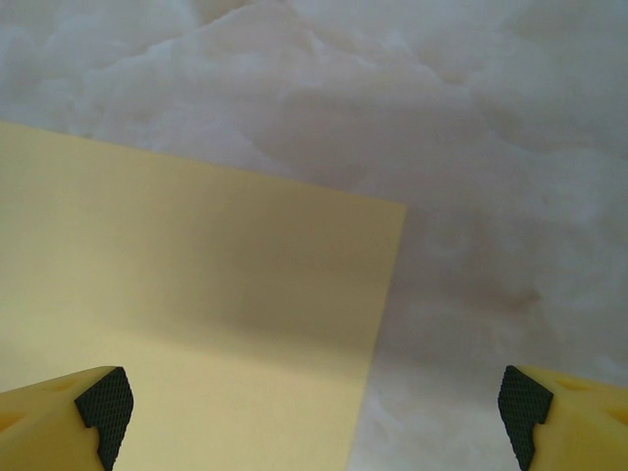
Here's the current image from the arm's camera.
Would you say the surface at (10,313) sits under 0.3 meters away from the camera?
yep
At what distance from the camera does the surface at (372,360) appear in m? Tell me briefly.
Close to 0.122 meters.
Find the distance between the surface at (128,433) and the camera. Use m. Tell me briefly.
0.135 meters from the camera.
How far does the camera sit from the surface at (173,393) in m? Tell me briefly.
I'd say 0.133 meters.
